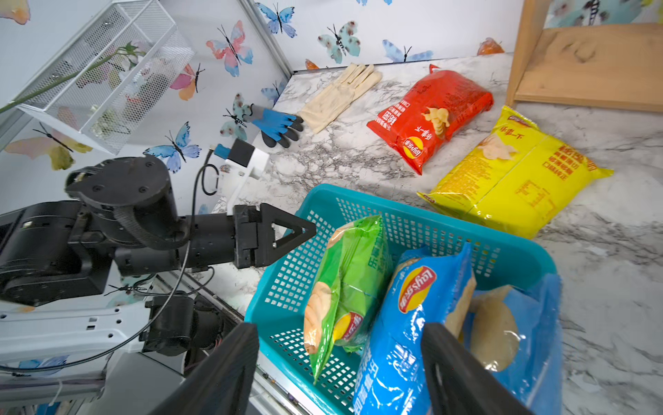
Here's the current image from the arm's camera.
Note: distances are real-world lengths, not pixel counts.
point x=301, y=313 distance from point x=567, y=359: 0.382 metres
estimated 3D distance, point x=403, y=197 to point x=527, y=274: 0.232 metres
closer one (point x=269, y=379, point x=527, y=274): Point x=527, y=274
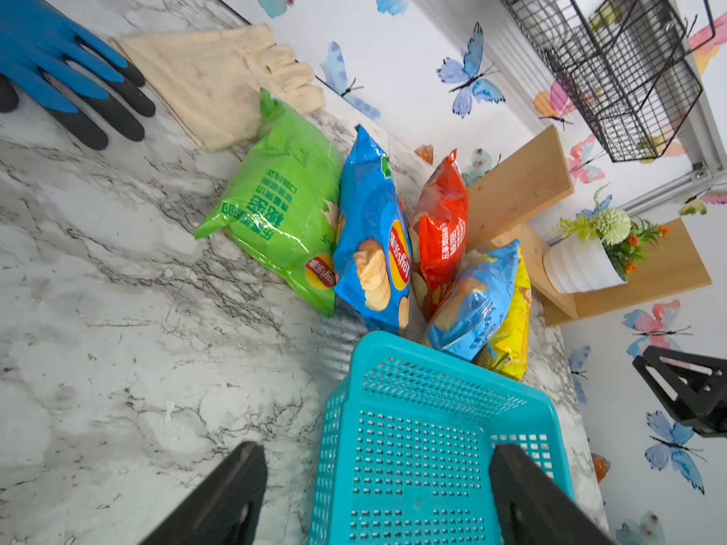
point x=39, y=191 distance from point x=247, y=50: 0.300 metres
estimated 3D distance, point x=75, y=272 to point x=445, y=407: 0.400 metres
closer one (point x=445, y=407, point x=355, y=110): Point x=445, y=407
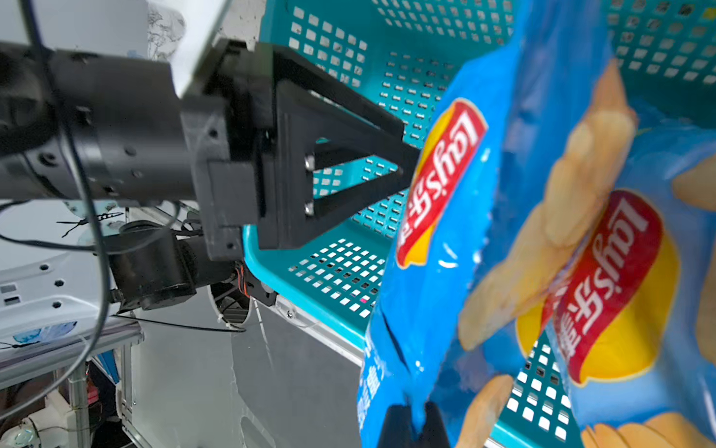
point x=78, y=393 distance from point x=84, y=78: 1.227 metres
estimated 3D distance, point x=236, y=200 to point x=277, y=383: 0.412 metres
closer one (point x=48, y=93, point x=78, y=393): Point x=48, y=93
